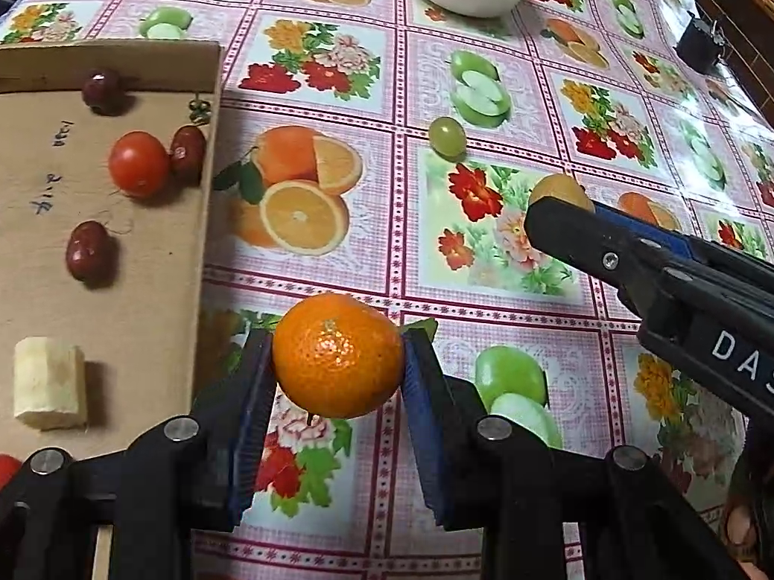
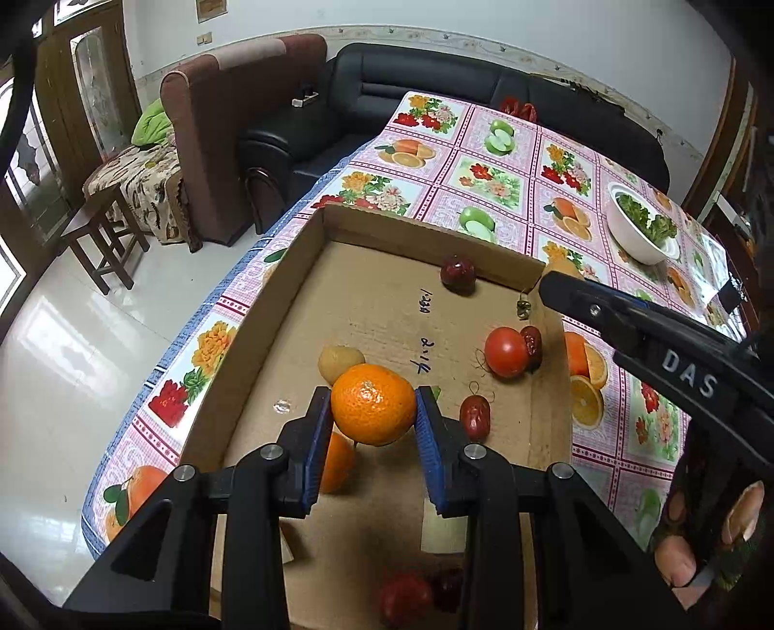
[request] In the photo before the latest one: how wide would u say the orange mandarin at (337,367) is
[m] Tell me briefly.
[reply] The orange mandarin at (337,367) is approximately 0.032 meters in width.
